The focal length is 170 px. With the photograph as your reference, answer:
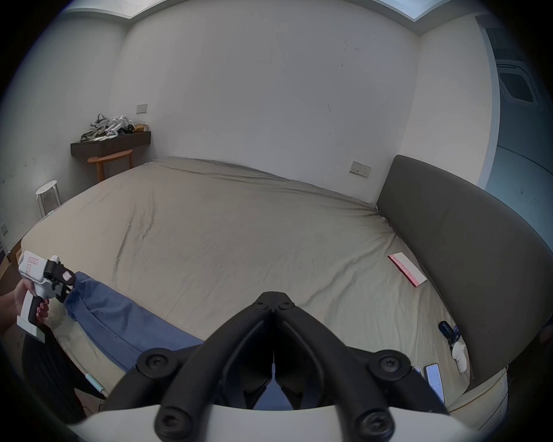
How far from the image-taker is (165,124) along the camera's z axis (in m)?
1.20

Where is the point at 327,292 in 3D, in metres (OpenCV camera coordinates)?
(0.151, 0.210, 0.450)

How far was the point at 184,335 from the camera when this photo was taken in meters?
0.26

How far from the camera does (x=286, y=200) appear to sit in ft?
3.13

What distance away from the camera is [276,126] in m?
1.16

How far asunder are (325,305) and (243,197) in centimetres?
65.4

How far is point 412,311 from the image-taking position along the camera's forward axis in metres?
0.41

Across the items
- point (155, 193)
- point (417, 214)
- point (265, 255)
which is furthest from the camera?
point (417, 214)

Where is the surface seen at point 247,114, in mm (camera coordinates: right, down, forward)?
(-224, -830, 1134)

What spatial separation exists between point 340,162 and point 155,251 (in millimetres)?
1318

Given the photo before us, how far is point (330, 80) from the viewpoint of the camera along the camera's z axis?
93.4 cm

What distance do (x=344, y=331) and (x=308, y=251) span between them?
1.033 ft

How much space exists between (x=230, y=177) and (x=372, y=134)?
3.734ft

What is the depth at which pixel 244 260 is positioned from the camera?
1.630ft

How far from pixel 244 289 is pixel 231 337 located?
375 millimetres

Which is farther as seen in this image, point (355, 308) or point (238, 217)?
point (238, 217)

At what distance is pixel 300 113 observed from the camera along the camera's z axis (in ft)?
3.59

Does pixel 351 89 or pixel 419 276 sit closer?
pixel 419 276

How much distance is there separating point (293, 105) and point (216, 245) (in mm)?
1136

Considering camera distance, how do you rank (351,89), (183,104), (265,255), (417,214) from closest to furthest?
1. (265,255)
2. (417,214)
3. (351,89)
4. (183,104)

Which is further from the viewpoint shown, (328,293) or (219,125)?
(219,125)

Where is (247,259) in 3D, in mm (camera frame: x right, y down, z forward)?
(-90, 118, 503)

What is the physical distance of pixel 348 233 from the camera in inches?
30.99
